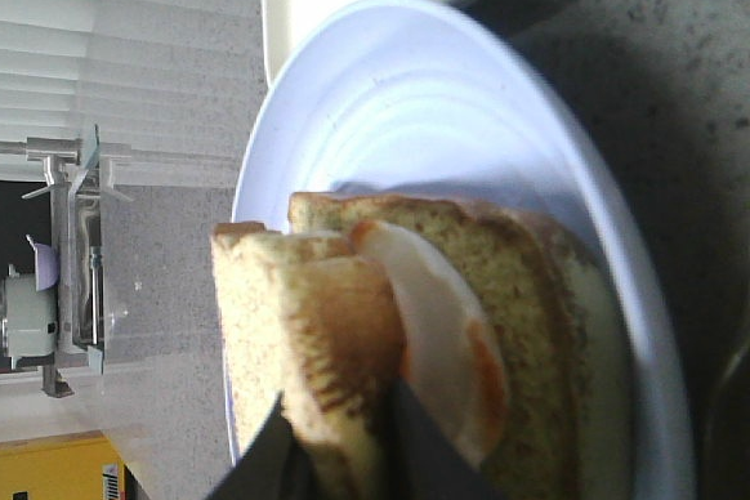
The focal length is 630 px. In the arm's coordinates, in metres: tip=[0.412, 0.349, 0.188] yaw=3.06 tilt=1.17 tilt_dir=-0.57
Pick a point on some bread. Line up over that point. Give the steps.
Bread: pixel (559, 461)
Going straight down, the gripper lands at: (479, 420)
Offset right in the picture ~ 0.013 m
Offset up in the picture ~ -0.006 m
Picture right, in the arm's axes = (cos(yaw), sin(yaw)) = (cos(3.06), sin(3.06)) = (-0.997, 0.082)
Picture up, in the arm's axes = (-sin(yaw), cos(yaw)) = (-0.082, -0.997)
Move = offset right * picture right + offset up * picture up = 0.013 * (-0.997, 0.082) + (-0.006) * (-0.082, -0.997) = (-0.012, 0.007) m
New position = tip + move = (0.412, 0.349) + (-0.012, 0.007) = (0.400, 0.356) m
Length of the move = sqrt((-0.012)**2 + 0.007**2) = 0.014 m
Already lined up (within 0.02 m)? 0.014 < 0.02, so yes
